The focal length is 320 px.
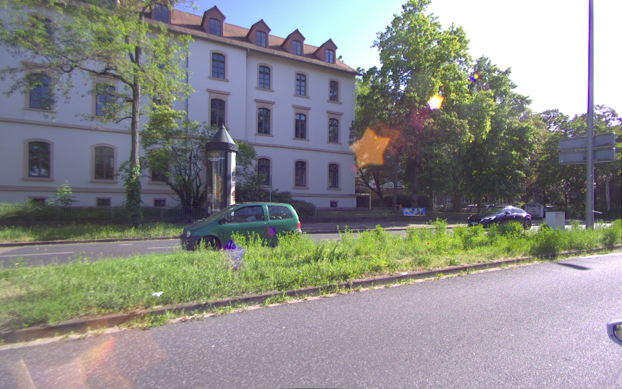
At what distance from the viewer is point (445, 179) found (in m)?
29.8

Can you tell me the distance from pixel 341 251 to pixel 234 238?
8.90 feet

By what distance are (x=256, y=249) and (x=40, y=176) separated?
21036 millimetres

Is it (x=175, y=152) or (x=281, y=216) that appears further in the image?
(x=175, y=152)

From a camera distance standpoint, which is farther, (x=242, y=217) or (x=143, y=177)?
(x=143, y=177)

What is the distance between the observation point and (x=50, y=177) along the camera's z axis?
2046cm

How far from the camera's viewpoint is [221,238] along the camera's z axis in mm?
8411

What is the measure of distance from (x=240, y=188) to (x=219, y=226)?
14.5m

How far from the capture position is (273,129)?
27555mm

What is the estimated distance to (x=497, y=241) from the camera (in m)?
7.71

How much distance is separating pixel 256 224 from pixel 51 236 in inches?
377

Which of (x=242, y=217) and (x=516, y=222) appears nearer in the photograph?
(x=242, y=217)

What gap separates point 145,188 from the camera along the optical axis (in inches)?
900

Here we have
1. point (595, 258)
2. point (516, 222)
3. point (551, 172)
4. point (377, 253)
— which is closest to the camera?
point (377, 253)

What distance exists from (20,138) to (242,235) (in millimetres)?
20831

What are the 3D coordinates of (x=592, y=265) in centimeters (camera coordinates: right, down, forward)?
(645, 153, 737)

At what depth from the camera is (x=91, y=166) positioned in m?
21.5

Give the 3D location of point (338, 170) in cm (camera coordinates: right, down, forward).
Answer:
(238, -240, 3054)

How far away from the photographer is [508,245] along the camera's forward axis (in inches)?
327

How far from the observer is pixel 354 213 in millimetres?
25798

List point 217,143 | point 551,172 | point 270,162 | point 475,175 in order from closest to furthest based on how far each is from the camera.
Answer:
1. point 217,143
2. point 270,162
3. point 475,175
4. point 551,172

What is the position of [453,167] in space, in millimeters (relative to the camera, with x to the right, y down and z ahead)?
(13188, -2650, 29977)

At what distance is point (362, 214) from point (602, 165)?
2882 centimetres
